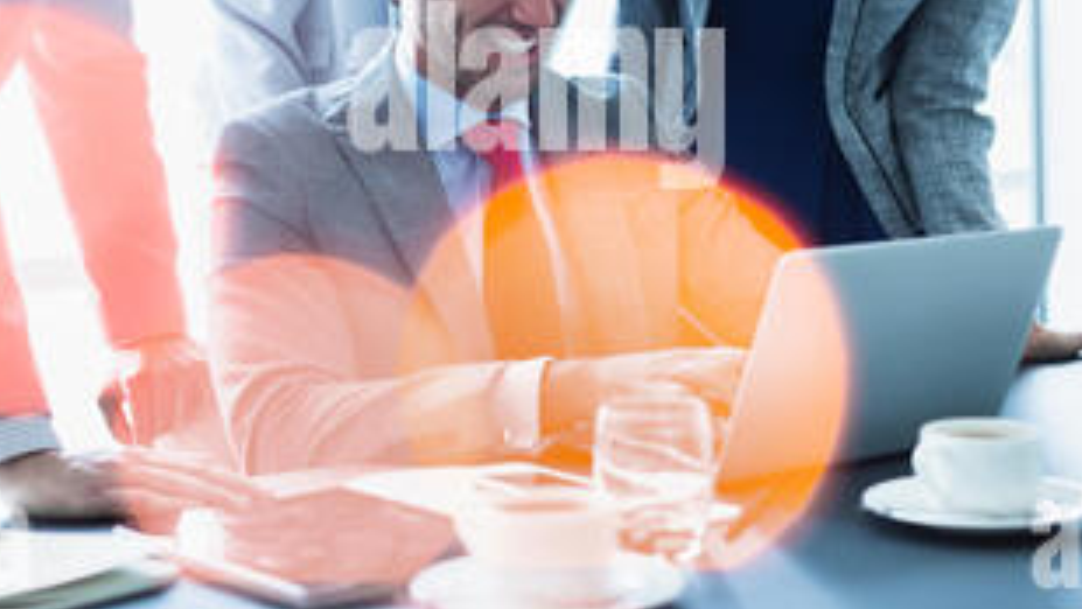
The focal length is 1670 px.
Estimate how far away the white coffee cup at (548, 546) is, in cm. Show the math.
Edges: (459, 535), (618, 535)
Actual size ≈ 9.2 cm
Size in the image = 618 - 459 = 159 px
Distance from the camera = focal length * actual size / size in the image = 1670 * 9.2 / 159 = 96.6 cm
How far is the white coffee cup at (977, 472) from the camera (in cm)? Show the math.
Edges: (911, 466), (1044, 466)
Actual size ≈ 9.0 cm
Size in the image = 1044 - 911 = 133 px
Distance from the camera = focal length * actual size / size in the image = 1670 * 9.0 / 133 = 113.0 cm
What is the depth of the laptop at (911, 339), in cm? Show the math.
Edges: (722, 481), (1059, 232)
Actual size ≈ 31.9 cm
Size in the image = sqrt((1059 - 722)^2 + (481 - 232)^2) = 419 px
Distance from the camera = focal length * actual size / size in the image = 1670 * 31.9 / 419 = 127.1 cm
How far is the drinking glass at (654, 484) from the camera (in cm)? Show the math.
Edges: (654, 388), (654, 555)
Actual size ≈ 10.8 cm
Size in the image = 555 - 388 = 167 px
Distance from the camera = focal length * actual size / size in the image = 1670 * 10.8 / 167 = 108.0 cm
